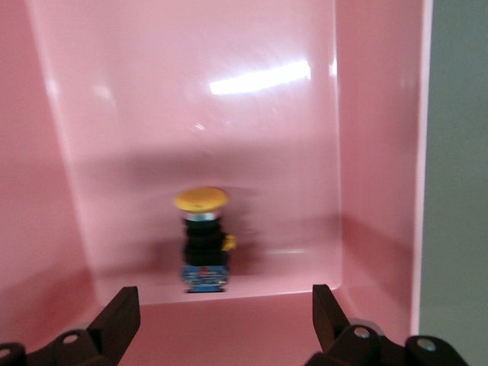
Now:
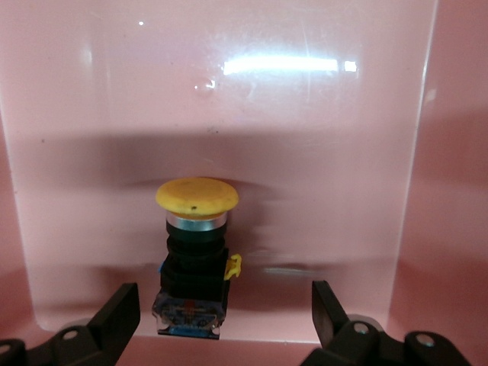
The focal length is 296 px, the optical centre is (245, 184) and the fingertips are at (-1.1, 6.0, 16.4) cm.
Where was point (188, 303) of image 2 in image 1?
[202, 268]
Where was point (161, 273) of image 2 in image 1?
[181, 252]
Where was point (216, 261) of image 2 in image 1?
[217, 239]
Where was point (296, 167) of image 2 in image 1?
[264, 173]
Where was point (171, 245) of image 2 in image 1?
[186, 231]
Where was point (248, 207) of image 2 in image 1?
[236, 203]
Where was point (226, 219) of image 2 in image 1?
[221, 212]
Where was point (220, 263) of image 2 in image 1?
[221, 239]
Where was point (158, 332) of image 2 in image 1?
[185, 292]
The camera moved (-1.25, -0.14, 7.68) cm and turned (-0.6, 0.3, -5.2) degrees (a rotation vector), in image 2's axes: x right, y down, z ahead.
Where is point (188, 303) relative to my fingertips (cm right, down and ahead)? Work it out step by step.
In image 1: (202, 268)
Lens distortion: small
Corrected for the turn = (202, 268) rotated by (0.6, -0.3, 5.2) degrees = (193, 260)
Shift in y = 260 - 303 = -43 px
Pixels from centre = 260 - 184 = 76 px
Depth = (focal length * move down - pixels from centre * move ahead) / shift = (296 * (-0.14) - 76 * 7.68) / (-43) = (-41.44 - 583.68) / (-43) = -625.12 / (-43) = 14.5 cm
Right of the camera = (x - centre x) * depth / focal length = (188 - 245) * 14.5 / 296 = -2.8 cm
Down from the camera = (y - centre y) * depth / focal length = (303 - 184) * 14.5 / 296 = 5.8 cm
From the fingertips = (right, down, depth) - fingertips = (-2.8, 5.8, 14.5) - (-1.1, 6.0, 16.4) = (-1.7, -0.2, -1.9) cm
Is that point where the fingertips would close? yes
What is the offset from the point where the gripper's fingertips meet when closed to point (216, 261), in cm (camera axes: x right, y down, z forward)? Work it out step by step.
In image 1: (217, 239)
Lens distortion: small
Corrected for the turn = (217, 239) rotated by (0.6, -0.3, 5.2) degrees = (211, 233)
Shift in y = 233 - 261 = -28 px
Pixels from centre = 233 - 184 = 49 px
Depth = (focal length * move down - pixels from centre * move ahead) / shift = (296 * (-0.14) - 49 * 7.68) / (-28) = (-41.44 - 376.32) / (-28) = -417.76 / (-28) = 14.9 cm
Right of the camera = (x - centre x) * depth / focal length = (216 - 245) * 14.9 / 296 = -1.5 cm
Down from the camera = (y - centre y) * depth / focal length = (261 - 184) * 14.9 / 296 = 3.9 cm
From the fingertips = (right, down, depth) - fingertips = (-1.5, 3.9, 14.9) - (-1.1, 6.0, 16.4) = (-0.4, -2.1, -1.5) cm
Is that point where the fingertips would close? no
